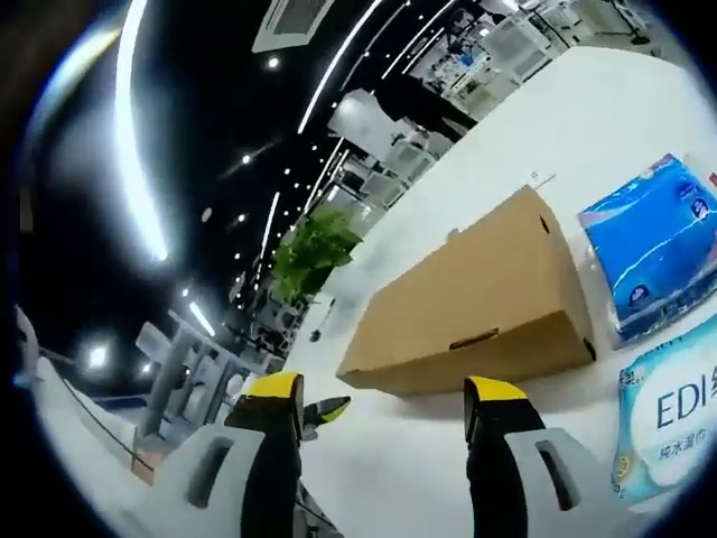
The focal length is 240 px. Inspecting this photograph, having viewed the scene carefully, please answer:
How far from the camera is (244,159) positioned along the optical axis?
303.5cm

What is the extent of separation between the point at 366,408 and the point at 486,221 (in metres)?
0.37

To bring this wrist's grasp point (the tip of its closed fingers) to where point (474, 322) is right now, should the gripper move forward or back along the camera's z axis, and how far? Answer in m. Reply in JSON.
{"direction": "forward", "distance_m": 0.021}

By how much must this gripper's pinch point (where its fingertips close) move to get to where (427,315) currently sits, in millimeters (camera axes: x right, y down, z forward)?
(36, -16, 87)

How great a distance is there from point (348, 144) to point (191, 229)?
3.97 meters

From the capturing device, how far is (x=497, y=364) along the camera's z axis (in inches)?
5.98

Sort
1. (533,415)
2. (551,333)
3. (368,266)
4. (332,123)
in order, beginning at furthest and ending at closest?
(332,123) → (368,266) → (551,333) → (533,415)

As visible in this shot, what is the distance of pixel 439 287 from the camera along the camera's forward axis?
22.9 cm

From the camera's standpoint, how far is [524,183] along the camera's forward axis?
32.9 centimetres

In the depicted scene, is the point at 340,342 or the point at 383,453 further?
the point at 340,342

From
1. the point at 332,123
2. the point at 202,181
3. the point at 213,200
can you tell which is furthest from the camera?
the point at 332,123

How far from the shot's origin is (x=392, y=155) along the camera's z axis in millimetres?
2691

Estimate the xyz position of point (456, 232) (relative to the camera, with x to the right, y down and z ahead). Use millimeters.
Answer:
(166, -85, 467)

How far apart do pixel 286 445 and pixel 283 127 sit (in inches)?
175.09

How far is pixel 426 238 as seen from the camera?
595 mm

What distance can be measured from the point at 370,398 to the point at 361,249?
38.46 inches

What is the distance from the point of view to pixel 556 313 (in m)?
0.09

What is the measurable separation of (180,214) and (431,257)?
360.6 centimetres

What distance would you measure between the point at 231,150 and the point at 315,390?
136.62 inches

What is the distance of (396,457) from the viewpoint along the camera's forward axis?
253mm

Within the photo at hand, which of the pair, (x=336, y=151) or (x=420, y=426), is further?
(x=336, y=151)

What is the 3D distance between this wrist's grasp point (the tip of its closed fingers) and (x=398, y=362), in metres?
0.08

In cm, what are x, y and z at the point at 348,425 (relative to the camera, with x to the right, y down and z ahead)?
(-5.5, 30.6, 40.4)

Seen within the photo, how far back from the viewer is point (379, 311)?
339 millimetres

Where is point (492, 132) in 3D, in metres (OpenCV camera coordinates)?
(0.349, -0.423, 0.558)

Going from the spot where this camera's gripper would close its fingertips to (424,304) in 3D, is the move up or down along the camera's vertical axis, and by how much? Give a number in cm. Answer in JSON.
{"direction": "up", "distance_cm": 2.4}

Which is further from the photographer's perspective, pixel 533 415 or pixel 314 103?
pixel 314 103
